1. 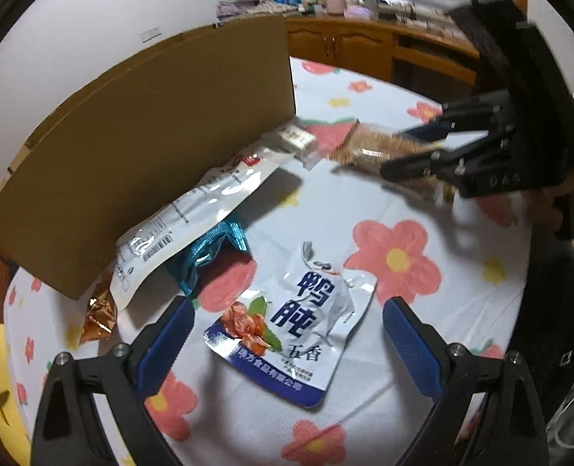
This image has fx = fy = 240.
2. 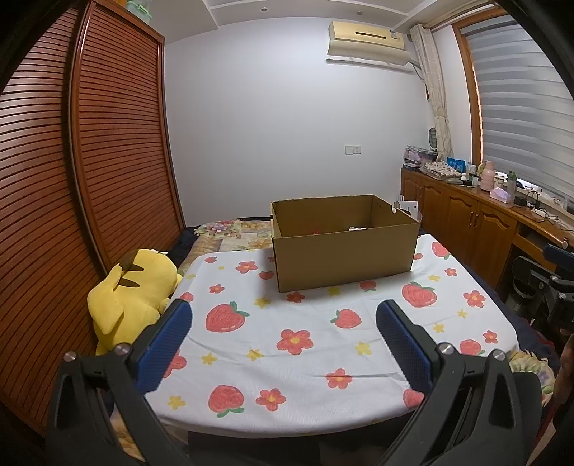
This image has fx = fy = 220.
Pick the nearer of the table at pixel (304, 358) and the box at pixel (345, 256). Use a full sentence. Checking the table at pixel (304, 358) against the box at pixel (345, 256), the one with less depth is the table.
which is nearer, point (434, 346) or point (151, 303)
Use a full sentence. Between point (434, 346) and point (151, 303), the one that comes first in depth is point (434, 346).
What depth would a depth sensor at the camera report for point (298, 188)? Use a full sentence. In camera coordinates, point (298, 188) has a depth of 2206mm.
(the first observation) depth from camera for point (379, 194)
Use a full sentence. The camera depth at point (379, 194) is 177mm.
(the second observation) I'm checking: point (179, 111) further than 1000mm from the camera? yes
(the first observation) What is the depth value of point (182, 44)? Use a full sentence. From the lens, point (182, 44) is about 116mm away.
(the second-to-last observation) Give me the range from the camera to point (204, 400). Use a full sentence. Point (204, 400) sits 110mm from the camera.
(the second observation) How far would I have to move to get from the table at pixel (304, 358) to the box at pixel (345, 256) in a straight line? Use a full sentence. Measured point to point, the table at pixel (304, 358) and the box at pixel (345, 256) are 199mm apart.
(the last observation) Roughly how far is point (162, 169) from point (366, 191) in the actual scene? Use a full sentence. The straight-line distance between point (162, 169) and point (366, 191) is 1985mm.
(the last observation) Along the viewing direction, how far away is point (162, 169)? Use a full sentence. The z-distance from the camera to point (162, 169) is 1060mm.
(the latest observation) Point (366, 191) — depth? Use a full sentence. The image puts point (366, 191) at a depth of 2245mm.
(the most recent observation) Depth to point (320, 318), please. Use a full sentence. Point (320, 318) lies at roughly 358mm from the camera.
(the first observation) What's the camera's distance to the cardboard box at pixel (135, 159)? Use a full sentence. The estimated depth of the cardboard box at pixel (135, 159) from the camera is 146mm.
